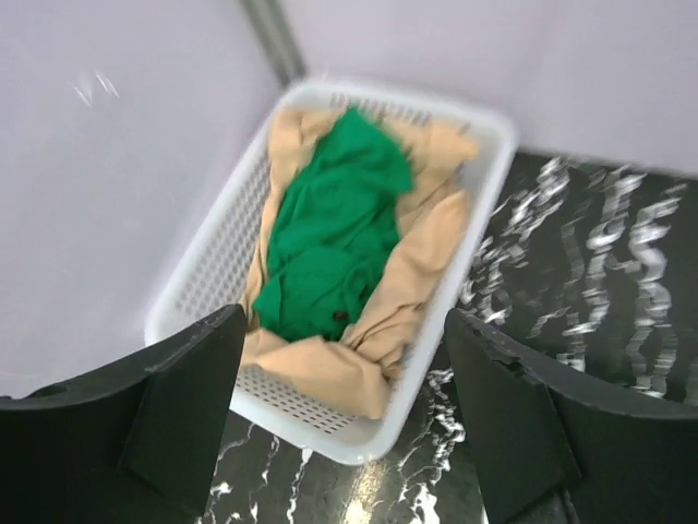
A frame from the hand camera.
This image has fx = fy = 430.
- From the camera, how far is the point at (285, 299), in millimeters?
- ~452 millimeters.
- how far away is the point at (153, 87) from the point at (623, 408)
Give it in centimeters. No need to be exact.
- ~39 centimeters.
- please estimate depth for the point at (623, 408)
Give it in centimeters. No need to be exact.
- ~7 centimeters.
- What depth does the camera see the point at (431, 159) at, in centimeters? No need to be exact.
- ~42 centimeters.
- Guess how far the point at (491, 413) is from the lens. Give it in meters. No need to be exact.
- ~0.10 meters.
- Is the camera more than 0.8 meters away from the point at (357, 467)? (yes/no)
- No.
